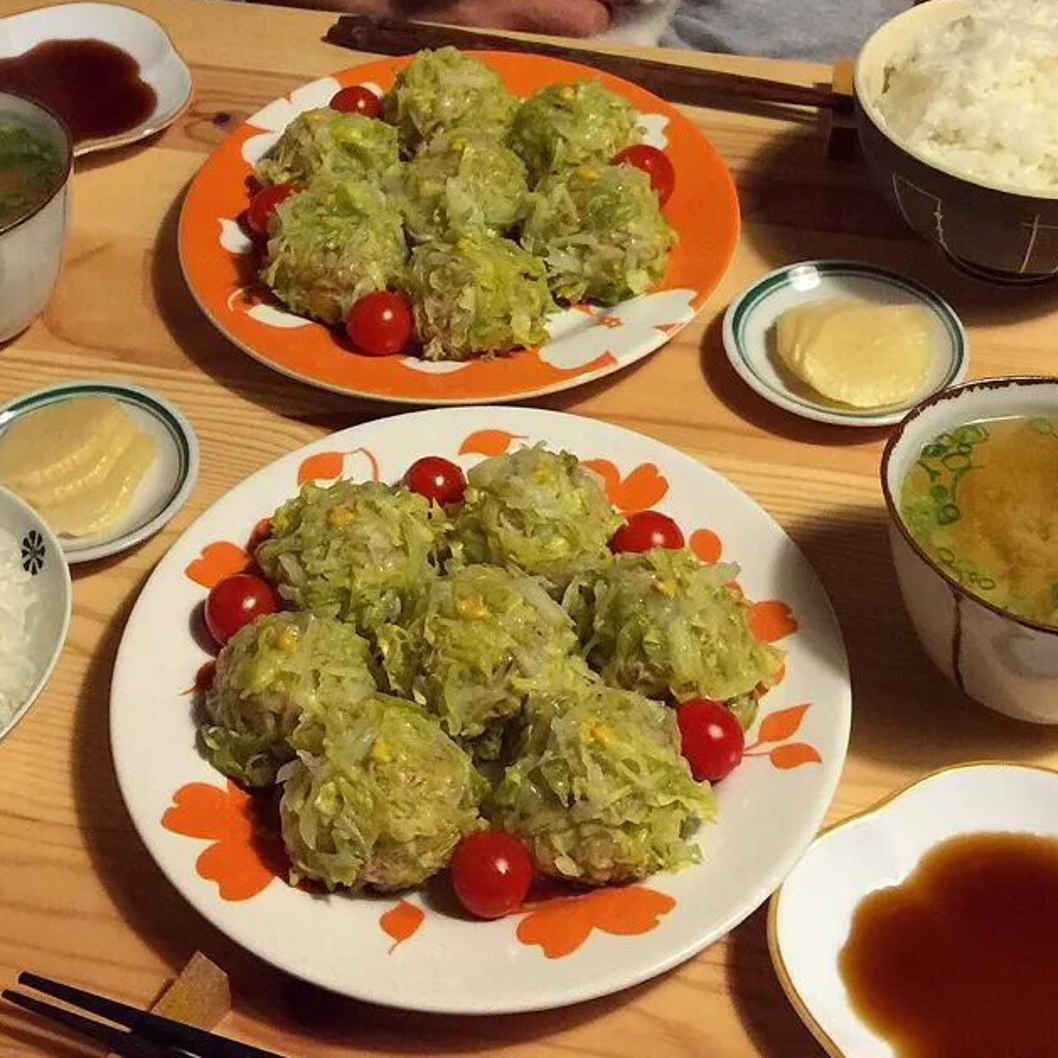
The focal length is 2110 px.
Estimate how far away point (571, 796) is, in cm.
59.0
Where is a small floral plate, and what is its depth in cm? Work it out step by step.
Location: (430, 919)
Endpoints: (122, 782), (849, 711)
Apparent size = sqrt((849 - 122)^2 + (782 - 711)^2) = 730 px
Real size ≈ 20.9 cm
Distance = focal length * real size / apparent size = 2110 * 20.9 / 730 = 60.4 cm
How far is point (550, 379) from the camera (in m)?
0.723
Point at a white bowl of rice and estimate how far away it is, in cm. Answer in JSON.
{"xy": [1033, 128], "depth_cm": 73.2}
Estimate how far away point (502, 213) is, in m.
0.783
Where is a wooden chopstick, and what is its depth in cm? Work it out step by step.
Location: (593, 59)
Endpoints: (336, 24), (851, 105)
Apparent size = sqrt((851 - 336)^2 + (105 - 24)^2) = 521 px
Real size ≈ 21.4 cm
Distance = focal length * real size / apparent size = 2110 * 21.4 / 521 = 86.7 cm
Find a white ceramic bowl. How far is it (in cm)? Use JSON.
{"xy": [1030, 646], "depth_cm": 59.9}
